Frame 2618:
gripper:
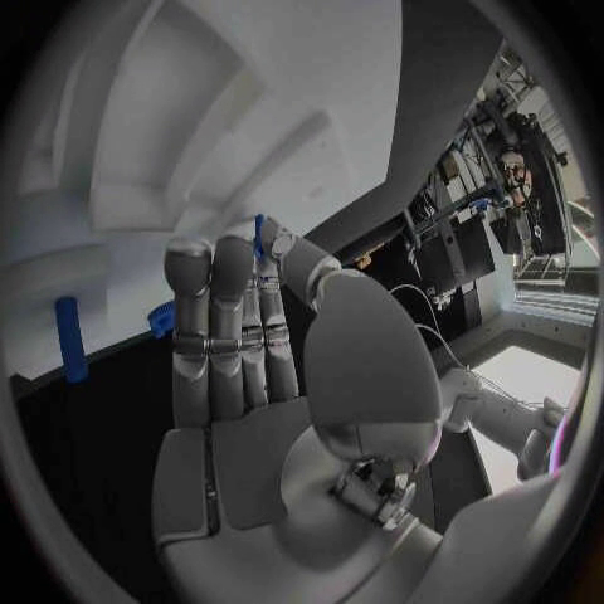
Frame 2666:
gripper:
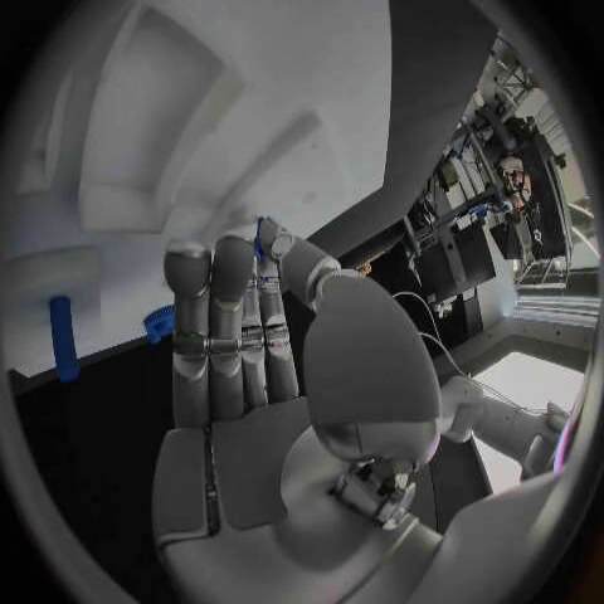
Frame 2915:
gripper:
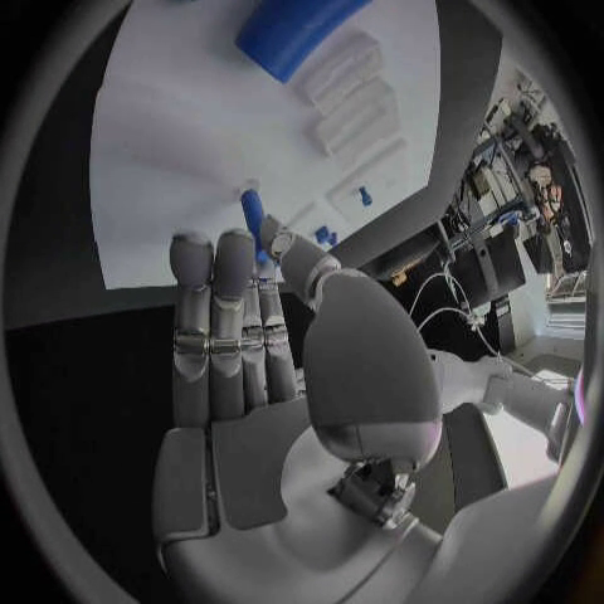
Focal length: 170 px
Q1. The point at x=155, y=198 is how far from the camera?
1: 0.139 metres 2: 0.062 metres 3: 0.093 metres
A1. 3

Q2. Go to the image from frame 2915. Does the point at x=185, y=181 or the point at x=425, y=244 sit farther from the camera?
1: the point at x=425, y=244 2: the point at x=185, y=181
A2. 1

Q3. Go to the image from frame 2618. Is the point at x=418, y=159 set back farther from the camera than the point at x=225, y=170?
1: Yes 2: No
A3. 1

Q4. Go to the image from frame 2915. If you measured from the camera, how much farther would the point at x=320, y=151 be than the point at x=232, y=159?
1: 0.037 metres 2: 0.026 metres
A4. 2

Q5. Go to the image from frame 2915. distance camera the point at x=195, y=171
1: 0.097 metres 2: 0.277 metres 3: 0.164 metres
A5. 1

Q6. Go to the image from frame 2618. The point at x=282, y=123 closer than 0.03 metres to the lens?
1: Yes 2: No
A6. 2

